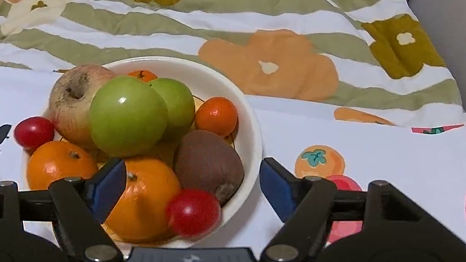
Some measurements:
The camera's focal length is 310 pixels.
[request] Direction check: does moving the green apple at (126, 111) to the kiwi mean going left or right in the image?
[reply] right
[request] In the image, should the small orange fruit at (57, 160) move up or down to reach the green apple?
[reply] up
[request] Is the green apple over 7.2 cm across?
[reply] no
[request] Which horizontal direction does the kiwi take toward the small orange fruit at (57, 160) in this image, right or left?
[reply] left
[request] vertically in the picture, does the green apple go down or up to reach the kiwi?
[reply] down
